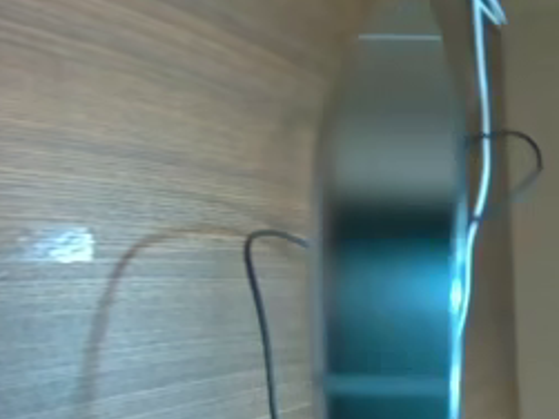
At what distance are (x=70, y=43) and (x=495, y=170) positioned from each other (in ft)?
2.291

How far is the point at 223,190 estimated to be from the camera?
0.497 m

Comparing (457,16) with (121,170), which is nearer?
(121,170)

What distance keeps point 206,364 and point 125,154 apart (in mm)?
141

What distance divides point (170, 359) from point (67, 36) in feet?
0.626

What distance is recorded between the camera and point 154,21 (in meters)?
0.456

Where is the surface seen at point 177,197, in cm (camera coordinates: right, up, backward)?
(-6.1, 0.7, -46.0)

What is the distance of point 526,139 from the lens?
99.8 centimetres

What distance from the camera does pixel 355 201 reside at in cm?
5.7

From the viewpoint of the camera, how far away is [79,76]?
406mm

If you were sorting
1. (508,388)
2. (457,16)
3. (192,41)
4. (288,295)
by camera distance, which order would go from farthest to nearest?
(508,388) > (457,16) > (288,295) > (192,41)

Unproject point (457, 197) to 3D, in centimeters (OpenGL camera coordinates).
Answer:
(1.4, 0.1, -5.7)

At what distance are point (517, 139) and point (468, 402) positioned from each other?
1.280 ft

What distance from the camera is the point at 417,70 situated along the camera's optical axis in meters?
0.067

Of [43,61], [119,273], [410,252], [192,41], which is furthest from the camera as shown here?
[192,41]

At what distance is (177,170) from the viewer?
462mm

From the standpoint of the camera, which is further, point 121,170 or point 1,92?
point 121,170

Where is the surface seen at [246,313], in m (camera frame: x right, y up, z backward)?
(-0.021, -0.071, -0.504)

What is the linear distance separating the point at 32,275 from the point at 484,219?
67.1 cm

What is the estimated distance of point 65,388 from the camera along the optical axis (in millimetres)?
384

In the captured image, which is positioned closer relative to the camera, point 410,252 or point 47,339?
point 410,252

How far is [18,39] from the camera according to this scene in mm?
378

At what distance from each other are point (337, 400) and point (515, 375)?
3.289ft
